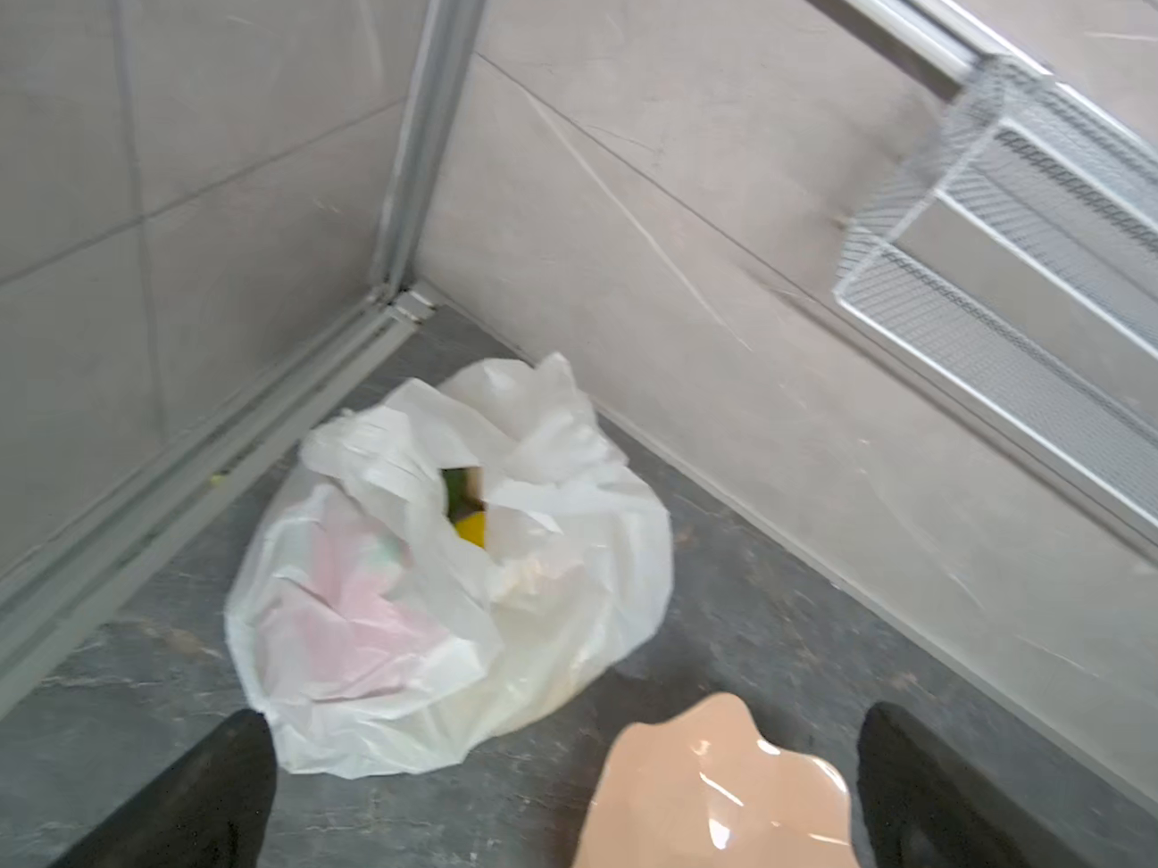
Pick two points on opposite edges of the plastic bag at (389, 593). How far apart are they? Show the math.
Physical size ~ 27.8 cm
Edge pixels: (237, 677), (627, 464)
Size in pixels = sqrt((627 - 237)**2 + (677 - 464)**2) = 444 px
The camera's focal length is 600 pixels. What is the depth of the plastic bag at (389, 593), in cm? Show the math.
Distance from the camera = focal length * physical size / size in pixels = 600 * 27.8 / 444 = 37.6 cm
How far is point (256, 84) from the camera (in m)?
0.369
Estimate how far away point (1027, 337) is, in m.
0.460
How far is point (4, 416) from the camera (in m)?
0.340
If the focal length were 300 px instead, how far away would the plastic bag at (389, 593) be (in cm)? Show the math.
Distance from the camera = focal length * physical size / size in pixels = 300 * 27.8 / 444 = 18.8 cm
